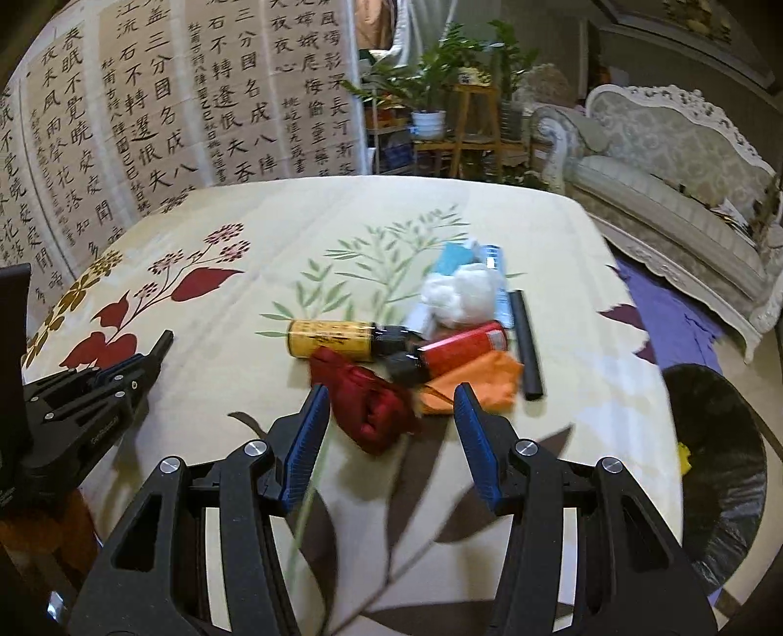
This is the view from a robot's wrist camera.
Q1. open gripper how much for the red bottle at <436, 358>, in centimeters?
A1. approximately 1.7 cm

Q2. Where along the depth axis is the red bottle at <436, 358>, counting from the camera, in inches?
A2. approximately 6.1 in

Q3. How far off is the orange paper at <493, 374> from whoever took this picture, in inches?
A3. approximately 6.0 in

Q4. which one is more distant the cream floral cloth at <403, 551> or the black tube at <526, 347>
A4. the black tube

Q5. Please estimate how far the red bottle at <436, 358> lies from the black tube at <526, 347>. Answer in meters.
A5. approximately 0.062 m

